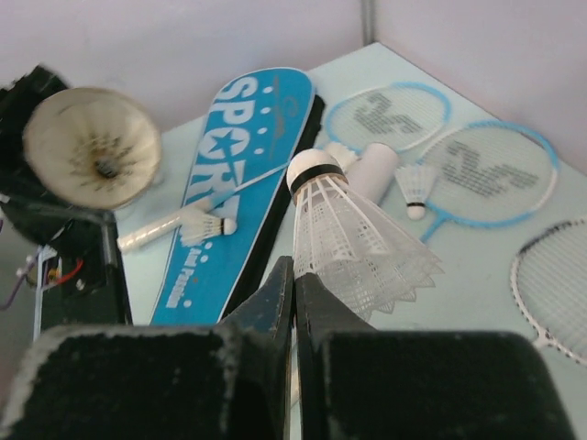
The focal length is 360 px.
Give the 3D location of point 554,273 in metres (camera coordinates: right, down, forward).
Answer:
(0.327, 0.066, 0.451)

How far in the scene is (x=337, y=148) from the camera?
1.944 ft

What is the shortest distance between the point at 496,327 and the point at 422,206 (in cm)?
19.0

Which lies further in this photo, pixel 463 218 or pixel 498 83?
pixel 498 83

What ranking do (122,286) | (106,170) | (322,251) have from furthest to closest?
(122,286)
(106,170)
(322,251)

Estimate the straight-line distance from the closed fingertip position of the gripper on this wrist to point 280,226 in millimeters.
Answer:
433

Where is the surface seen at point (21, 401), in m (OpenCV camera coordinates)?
(-0.024, 0.015, 0.030)

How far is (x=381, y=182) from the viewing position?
1.770 ft

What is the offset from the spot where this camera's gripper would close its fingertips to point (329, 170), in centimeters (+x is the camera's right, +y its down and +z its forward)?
(1.5, -4.0, 0.8)

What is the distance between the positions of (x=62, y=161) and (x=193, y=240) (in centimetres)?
37.2

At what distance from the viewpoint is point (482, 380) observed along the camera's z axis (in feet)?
0.102

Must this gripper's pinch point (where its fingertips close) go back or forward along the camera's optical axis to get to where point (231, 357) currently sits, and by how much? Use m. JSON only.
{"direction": "back", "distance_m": 0.116}

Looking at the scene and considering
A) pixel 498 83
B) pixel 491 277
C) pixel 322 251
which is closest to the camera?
pixel 322 251

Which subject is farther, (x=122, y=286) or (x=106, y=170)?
(x=122, y=286)

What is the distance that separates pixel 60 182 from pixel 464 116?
66.7 centimetres

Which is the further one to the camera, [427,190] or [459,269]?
[427,190]

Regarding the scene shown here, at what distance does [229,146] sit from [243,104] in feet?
0.438

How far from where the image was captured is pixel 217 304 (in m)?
0.499

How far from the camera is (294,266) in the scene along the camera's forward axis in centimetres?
12.7

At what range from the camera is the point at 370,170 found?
54.1cm

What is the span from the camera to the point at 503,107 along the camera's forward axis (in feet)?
2.097

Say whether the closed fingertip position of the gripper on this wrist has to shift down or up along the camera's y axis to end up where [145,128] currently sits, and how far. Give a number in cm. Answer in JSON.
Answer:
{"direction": "up", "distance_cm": 7.2}

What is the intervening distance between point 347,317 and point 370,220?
64 mm

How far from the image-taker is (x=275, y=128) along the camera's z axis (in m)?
0.722

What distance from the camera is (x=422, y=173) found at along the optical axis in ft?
1.712

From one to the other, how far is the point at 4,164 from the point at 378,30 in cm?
84.8

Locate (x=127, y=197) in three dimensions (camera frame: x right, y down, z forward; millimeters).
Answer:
(-98, -14, 206)
